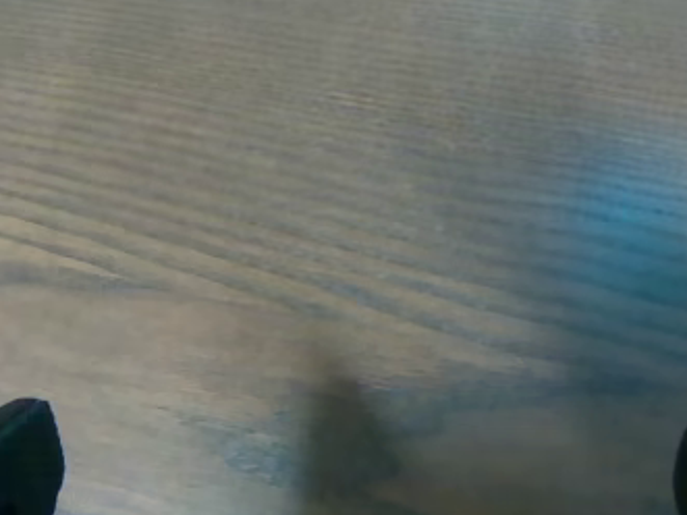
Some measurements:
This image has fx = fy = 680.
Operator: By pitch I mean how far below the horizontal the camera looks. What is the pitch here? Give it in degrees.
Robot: About 64°.
